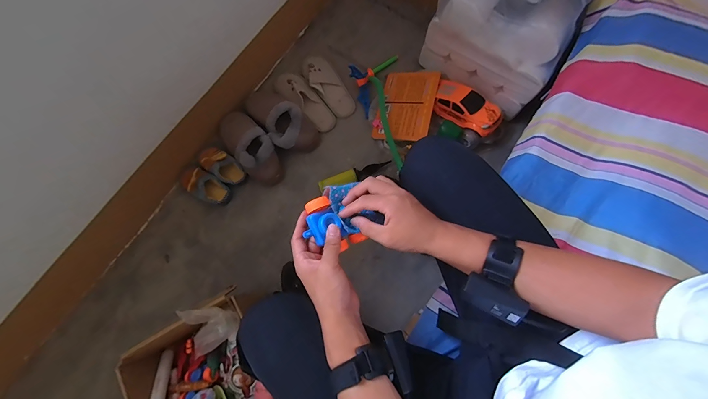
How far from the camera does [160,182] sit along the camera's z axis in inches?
43.71

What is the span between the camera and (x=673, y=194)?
55.1 cm

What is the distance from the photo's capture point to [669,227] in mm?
535

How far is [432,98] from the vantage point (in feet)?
3.15

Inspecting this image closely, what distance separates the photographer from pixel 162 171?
1.09 m

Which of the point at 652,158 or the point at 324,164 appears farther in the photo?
the point at 324,164

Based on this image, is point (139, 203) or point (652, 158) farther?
point (139, 203)

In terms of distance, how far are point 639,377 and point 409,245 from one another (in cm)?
23.9

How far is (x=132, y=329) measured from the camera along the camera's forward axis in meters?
0.91

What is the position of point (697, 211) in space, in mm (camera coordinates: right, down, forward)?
(612, 22, 544)

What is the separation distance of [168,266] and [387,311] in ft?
2.19

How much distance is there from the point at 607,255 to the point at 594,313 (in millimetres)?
301

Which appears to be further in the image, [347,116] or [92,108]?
[347,116]

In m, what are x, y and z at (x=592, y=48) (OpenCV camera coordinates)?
(0.528, -0.335, 0.676)

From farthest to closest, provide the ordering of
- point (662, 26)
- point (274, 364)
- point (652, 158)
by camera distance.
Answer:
point (662, 26) > point (652, 158) > point (274, 364)

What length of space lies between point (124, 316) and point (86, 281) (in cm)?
22.2

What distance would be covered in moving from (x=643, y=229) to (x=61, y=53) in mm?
1232

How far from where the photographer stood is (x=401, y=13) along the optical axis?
1175mm

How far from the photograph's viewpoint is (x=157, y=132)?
84.4 centimetres

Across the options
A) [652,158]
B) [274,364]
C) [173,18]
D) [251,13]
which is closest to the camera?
[274,364]

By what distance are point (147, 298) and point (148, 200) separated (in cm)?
38.7

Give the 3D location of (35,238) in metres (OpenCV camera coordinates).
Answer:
(-0.918, 0.113, 0.882)

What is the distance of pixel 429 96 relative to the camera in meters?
0.96
